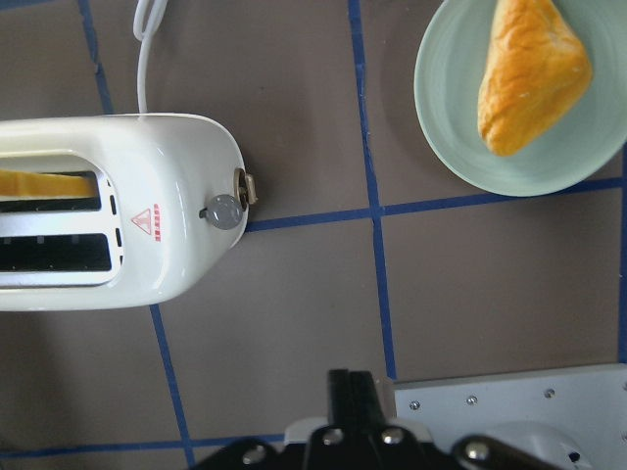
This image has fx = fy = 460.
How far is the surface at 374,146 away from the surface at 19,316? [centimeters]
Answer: Just about 43.1 cm.
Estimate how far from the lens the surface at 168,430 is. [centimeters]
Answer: Somewhere near 53.1 cm.
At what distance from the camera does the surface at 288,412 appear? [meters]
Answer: Looks like 0.513 m.
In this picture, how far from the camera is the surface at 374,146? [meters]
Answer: It's roughly 0.433 m from the lens.
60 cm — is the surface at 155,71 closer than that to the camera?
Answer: Yes
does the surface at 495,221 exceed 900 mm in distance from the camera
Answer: No
